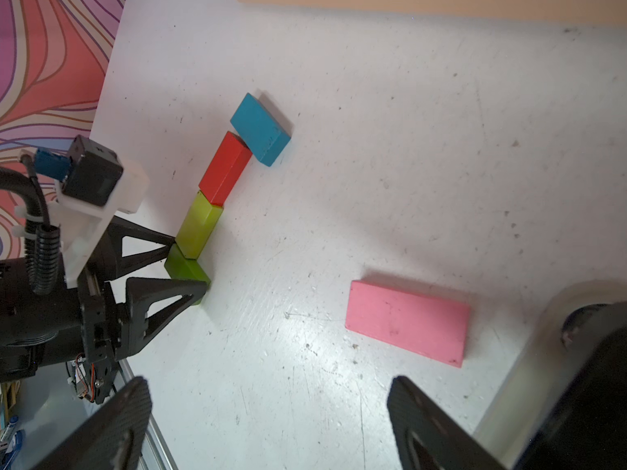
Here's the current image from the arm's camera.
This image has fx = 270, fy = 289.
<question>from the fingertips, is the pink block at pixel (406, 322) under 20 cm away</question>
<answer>yes</answer>
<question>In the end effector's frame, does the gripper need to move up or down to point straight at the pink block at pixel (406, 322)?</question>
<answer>down</answer>
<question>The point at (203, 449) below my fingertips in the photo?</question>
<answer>yes</answer>
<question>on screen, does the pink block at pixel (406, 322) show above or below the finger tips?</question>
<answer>above</answer>
